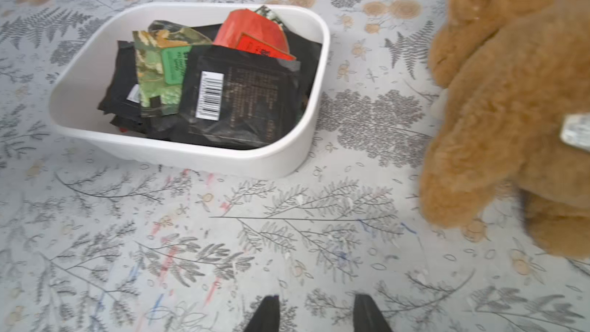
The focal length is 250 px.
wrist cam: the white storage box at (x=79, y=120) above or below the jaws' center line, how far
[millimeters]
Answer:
22mm up
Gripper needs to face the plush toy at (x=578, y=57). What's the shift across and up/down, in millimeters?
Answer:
111mm right; 80mm up
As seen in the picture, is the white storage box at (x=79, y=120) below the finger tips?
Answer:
no
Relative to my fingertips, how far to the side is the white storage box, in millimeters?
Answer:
228mm left
